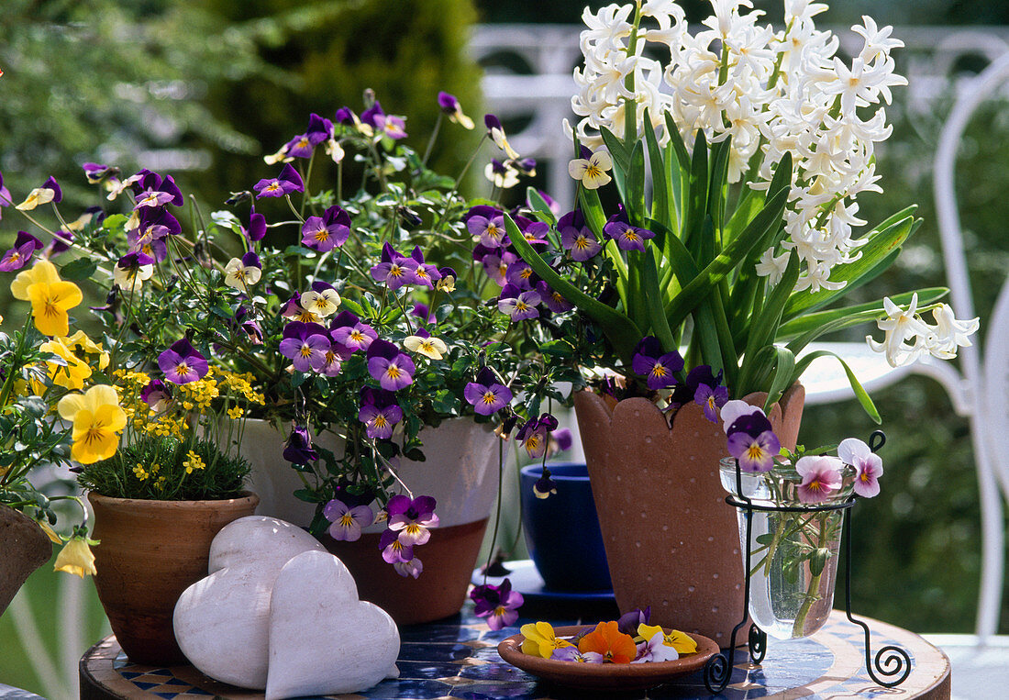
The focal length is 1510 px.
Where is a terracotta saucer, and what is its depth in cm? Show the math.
Pixel: (604, 670)
Edge pixels: (502, 658), (702, 668)
Apparent size = sqrt((702 - 502)^2 + (668 - 658)^2) = 200 px
Physical size: about 11.7 cm
Distance = focal length * physical size / apparent size = 1510 * 11.7 / 200 = 88.3 cm
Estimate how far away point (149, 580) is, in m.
0.935
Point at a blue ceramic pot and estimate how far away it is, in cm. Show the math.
Pixel: (564, 529)
Edge pixels: (547, 465), (582, 590)
Apparent size = sqrt((582 - 547)^2 + (590 - 465)^2) = 130 px
Physical size: about 9.6 cm
Distance = focal length * physical size / apparent size = 1510 * 9.6 / 130 = 111.5 cm
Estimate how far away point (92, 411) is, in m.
0.839
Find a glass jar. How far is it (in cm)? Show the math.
Pixel: (787, 549)
Edge pixels: (773, 470), (803, 636)
Apparent size = sqrt((803 - 773)^2 + (636 - 470)^2) = 169 px
Physical size: about 10.1 cm
Distance = focal length * physical size / apparent size = 1510 * 10.1 / 169 = 90.2 cm
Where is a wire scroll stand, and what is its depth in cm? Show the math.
Pixel: (757, 640)
Edge pixels: (737, 461), (876, 683)
Apparent size = sqrt((876 - 737)^2 + (683 - 461)^2) = 262 px
Physical size: about 16.2 cm
Distance = focal length * physical size / apparent size = 1510 * 16.2 / 262 = 93.4 cm
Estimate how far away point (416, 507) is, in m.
0.935
